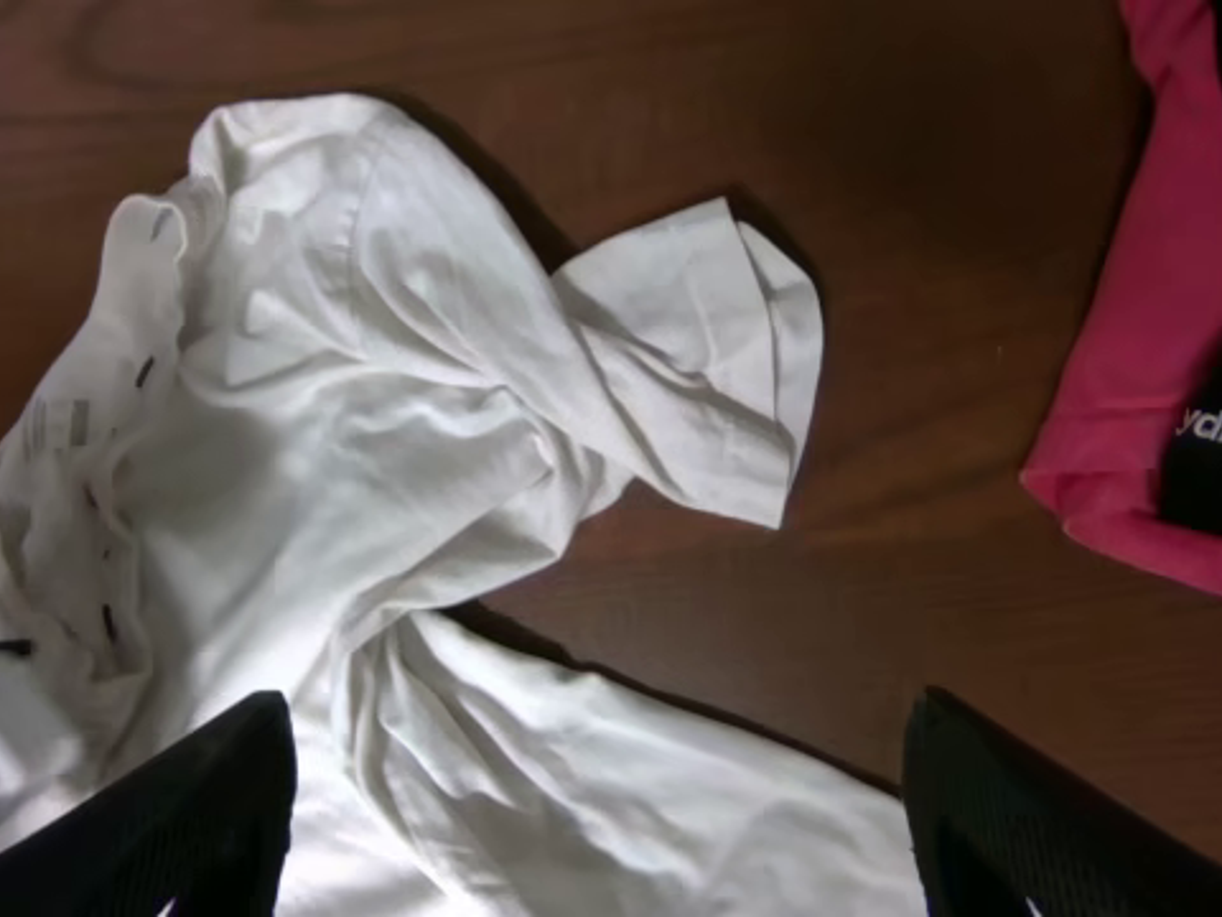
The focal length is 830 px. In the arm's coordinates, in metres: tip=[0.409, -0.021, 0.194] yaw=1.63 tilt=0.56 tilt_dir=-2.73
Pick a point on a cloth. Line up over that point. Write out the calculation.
Cloth: pixel (342, 411)
Spot straight below the gripper: (718, 608)
Offset right in the image ≈ -0.147 m
Offset up in the image ≈ 0.074 m
Image right, in the arm's axes = (cos(yaw), sin(yaw)) = (cos(1.63), sin(1.63)) = (-0.059, 0.998)
Image up, in the arm's axes = (-sin(yaw), cos(yaw)) = (-0.998, -0.059)
Move = offset right × image right + offset up × image up = -0.147 × (-0.059, 0.998) + 0.074 × (-0.998, -0.059) = (-0.065, -0.151) m
Target = tip + move = (0.409, -0.021) + (-0.065, -0.151) = (0.344, -0.172) m
Length of the move = √((-0.065)² + (-0.151)²) = 0.164 m
Lined up before moving (within 0.02 m)? 0.164 ≥ 0.02, so no
